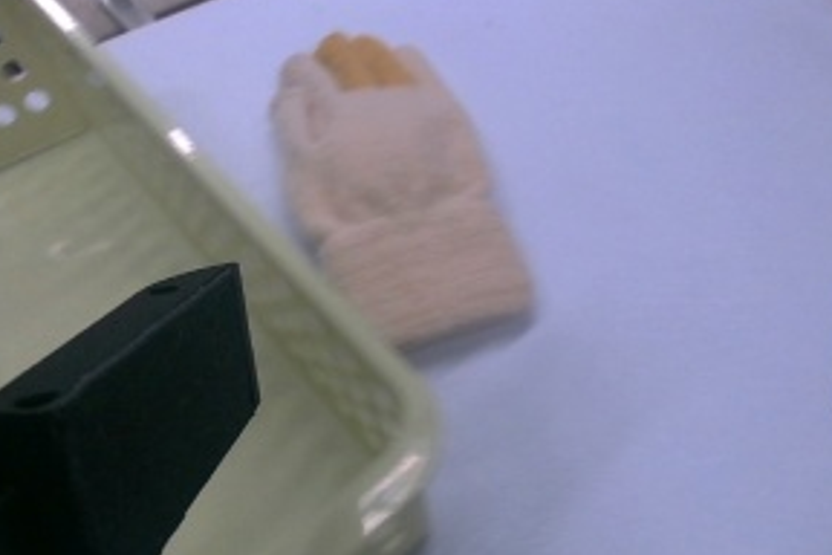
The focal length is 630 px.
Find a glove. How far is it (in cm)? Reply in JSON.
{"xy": [385, 169], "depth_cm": 25.0}
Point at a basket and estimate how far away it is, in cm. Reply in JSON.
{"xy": [67, 198], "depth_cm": 27.4}
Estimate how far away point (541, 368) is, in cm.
23.2
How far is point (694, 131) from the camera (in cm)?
30.7
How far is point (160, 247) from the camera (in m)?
0.26
